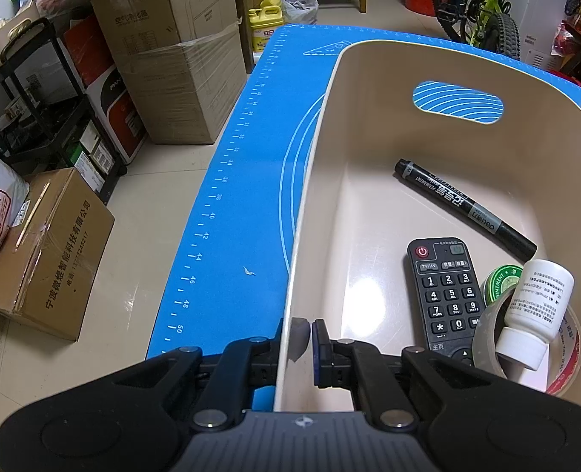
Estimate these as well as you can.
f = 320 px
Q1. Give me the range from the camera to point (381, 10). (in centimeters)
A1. 155 centimeters

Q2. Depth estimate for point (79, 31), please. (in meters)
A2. 0.57 meters

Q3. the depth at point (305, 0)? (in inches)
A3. 51 inches

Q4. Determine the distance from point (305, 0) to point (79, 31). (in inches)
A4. 46 inches

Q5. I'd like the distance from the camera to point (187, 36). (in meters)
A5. 0.67 meters

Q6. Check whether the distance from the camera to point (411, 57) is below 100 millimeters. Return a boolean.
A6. false

